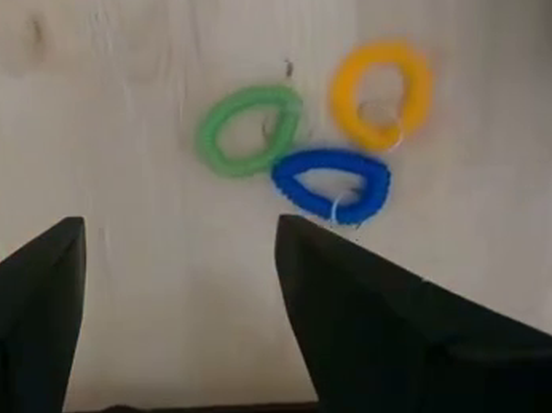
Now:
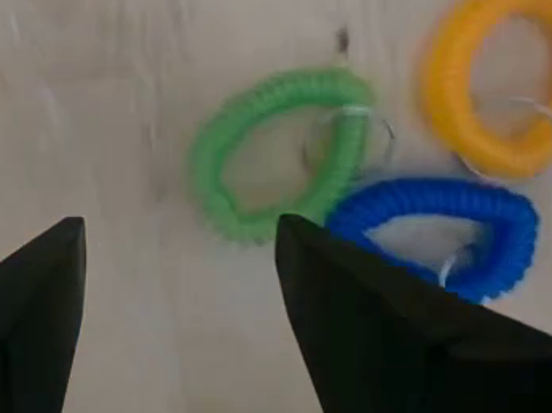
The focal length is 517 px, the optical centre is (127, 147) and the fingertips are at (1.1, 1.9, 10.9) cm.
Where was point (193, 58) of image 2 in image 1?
[205, 74]
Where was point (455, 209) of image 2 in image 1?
[346, 167]
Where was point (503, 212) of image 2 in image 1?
[371, 171]
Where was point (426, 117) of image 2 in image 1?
[333, 114]
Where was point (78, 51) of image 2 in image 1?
[144, 67]
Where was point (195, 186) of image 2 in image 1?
[201, 145]
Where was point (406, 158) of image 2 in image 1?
[320, 136]
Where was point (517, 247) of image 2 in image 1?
[379, 191]
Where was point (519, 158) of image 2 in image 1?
[381, 142]
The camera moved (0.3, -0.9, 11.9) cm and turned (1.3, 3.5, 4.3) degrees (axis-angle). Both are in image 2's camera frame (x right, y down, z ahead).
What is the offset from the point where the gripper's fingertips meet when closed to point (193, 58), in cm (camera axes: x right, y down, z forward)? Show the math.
In image 1: (205, 74)
Lens distortion: small
Corrected for the turn = (205, 74) rotated by (-1.3, -3.5, -4.3) degrees = (168, 82)
Shift in x = 168 - 193 = -25 px
Pixels from centre = 168 - 127 = 41 px
Depth = (focal length · move right - pixels from centre · move ahead) / shift = (517 · 0.3 - 41 · 11.9) / (-25) = (155.1 - 487.9) / (-25) = -332.8 / (-25) = 13.3 cm
Right of the camera = (x - centre x) · depth / focal length = (193 - 127) · 13.3 / 517 = 1.7 cm
Down from the camera = (y - centre y) · depth / focal length = (58 - 147) · 13.3 / 517 = -2.3 cm
From the fingertips = (right, down, depth) - fingertips = (1.7, -2.3, 13.3) - (1.1, 1.9, 10.9) = (0.6, -4.2, 2.4) cm
Would the fingertips close on that exact spot? no
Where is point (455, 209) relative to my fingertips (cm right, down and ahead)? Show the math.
In image 1: (346, 167)
Lens distortion: small
Corrected for the turn = (346, 167) rotated by (-1.3, -3.5, -4.3) degrees = (311, 163)
Shift in x = 311 - 455 = -144 px
Pixels from centre = 311 - 127 = 184 px
Depth = (focal length · move right - pixels from centre · move ahead) / shift = (517 · 0.3 - 184 · 11.9) / (-144) = (155.1 - 2189.6) / (-144) = -2034.5 / (-144) = 14.1 cm
Right of the camera = (x - centre x) · depth / focal length = (455 - 127) · 14.1 / 517 = 8.9 cm
Down from the camera = (y - centre y) · depth / focal length = (209 - 147) · 14.1 / 517 = 1.7 cm
From the fingertips = (right, down, depth) - fingertips = (8.9, 1.7, 14.1) - (1.1, 1.9, 10.9) = (7.8, -0.2, 3.2) cm
Would the fingertips close on that exact spot? no
